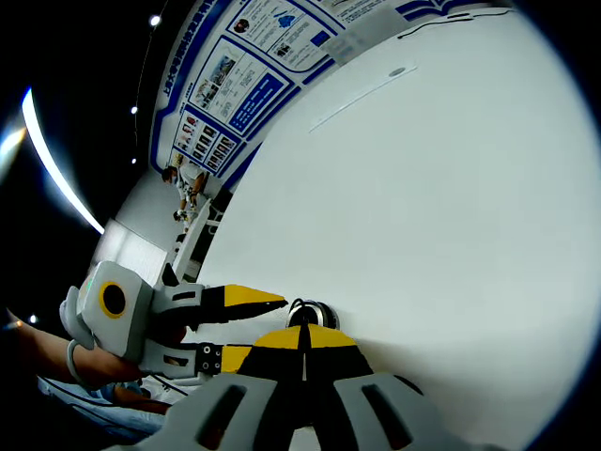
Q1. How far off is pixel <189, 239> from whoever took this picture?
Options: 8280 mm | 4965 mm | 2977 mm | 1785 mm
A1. 1785 mm

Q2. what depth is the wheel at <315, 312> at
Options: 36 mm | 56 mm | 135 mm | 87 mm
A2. 135 mm

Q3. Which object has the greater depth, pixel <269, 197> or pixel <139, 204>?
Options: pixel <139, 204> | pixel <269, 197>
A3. pixel <139, 204>

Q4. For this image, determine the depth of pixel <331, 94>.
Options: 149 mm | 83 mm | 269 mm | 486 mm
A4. 486 mm

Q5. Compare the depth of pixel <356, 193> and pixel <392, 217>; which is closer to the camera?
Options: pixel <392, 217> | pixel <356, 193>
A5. pixel <392, 217>

